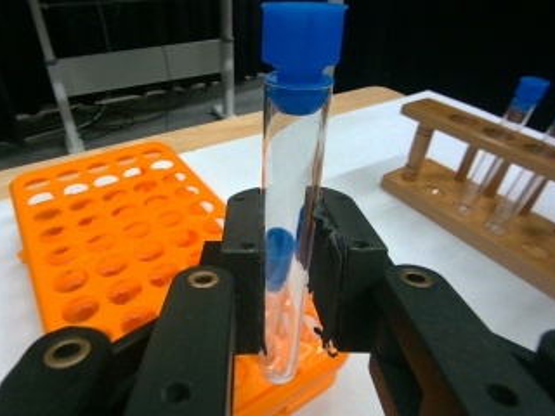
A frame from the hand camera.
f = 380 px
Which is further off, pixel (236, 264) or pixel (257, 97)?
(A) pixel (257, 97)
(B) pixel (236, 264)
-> A
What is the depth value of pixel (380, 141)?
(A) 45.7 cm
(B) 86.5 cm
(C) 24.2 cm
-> A
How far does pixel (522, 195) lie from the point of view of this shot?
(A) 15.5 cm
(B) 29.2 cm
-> B
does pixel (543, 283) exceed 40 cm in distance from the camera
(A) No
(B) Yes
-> A
